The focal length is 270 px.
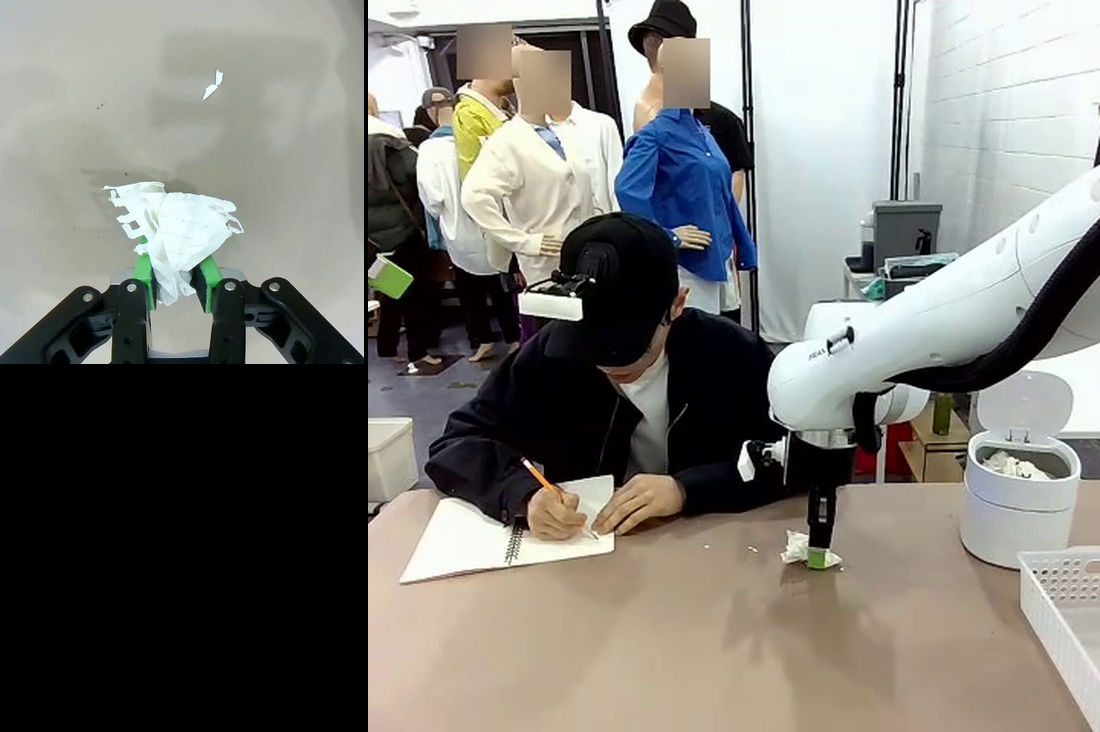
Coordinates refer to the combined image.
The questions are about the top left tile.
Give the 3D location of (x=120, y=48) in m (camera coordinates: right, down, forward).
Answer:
(-0.030, -0.065, 0.123)

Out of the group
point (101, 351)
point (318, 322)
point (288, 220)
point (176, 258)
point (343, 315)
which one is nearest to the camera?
point (318, 322)

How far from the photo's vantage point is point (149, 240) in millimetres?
126

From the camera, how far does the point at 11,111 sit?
13.8cm

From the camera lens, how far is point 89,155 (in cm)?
14.2

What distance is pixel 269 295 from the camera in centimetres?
9.6

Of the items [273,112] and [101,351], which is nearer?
[273,112]

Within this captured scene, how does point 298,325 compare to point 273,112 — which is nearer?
point 298,325

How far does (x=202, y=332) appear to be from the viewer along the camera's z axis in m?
0.176

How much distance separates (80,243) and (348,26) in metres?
0.195

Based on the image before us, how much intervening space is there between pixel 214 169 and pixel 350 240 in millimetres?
95

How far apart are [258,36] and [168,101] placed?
0.053 meters

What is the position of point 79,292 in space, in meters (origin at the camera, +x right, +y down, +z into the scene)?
(-0.042, 0.044, 0.099)

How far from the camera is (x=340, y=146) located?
126 mm

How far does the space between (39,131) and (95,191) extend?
48 millimetres

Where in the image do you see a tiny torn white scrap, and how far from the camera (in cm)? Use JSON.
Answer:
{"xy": [214, 86], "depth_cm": 12.5}

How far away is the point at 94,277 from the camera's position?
0.168 metres

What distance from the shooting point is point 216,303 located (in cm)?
9.3
